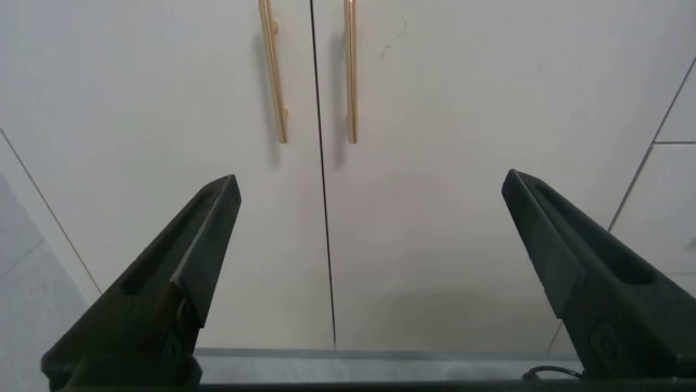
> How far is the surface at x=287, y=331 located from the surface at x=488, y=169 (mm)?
around 467 millimeters
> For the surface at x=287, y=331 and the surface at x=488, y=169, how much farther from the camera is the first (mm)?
around 212 millimeters
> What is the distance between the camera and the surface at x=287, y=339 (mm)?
around 691 millimeters
